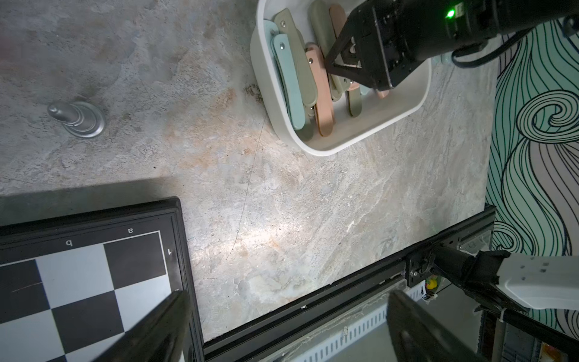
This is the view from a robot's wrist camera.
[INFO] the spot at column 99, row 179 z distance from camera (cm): 18.9
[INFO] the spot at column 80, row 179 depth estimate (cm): 18.3
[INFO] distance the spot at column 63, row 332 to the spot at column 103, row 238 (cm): 7.5
